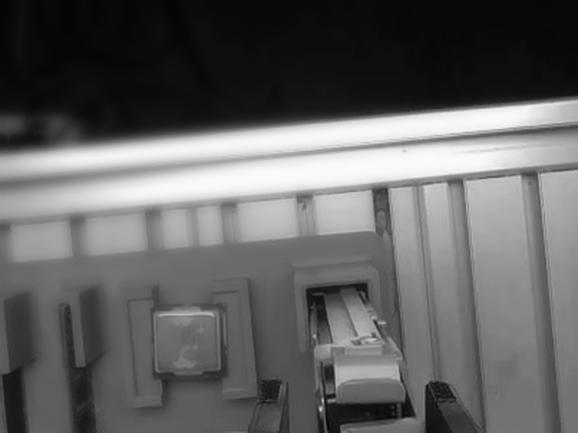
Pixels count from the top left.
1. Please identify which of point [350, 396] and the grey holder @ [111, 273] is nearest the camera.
point [350, 396]
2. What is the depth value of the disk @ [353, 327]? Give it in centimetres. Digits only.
19.1
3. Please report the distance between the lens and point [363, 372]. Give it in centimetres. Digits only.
14.8
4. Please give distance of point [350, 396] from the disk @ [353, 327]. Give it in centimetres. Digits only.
4.7
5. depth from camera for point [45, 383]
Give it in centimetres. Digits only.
30.1
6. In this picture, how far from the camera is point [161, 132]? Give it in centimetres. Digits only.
113.8
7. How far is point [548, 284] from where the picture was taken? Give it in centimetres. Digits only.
29.4
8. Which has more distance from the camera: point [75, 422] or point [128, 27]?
point [128, 27]
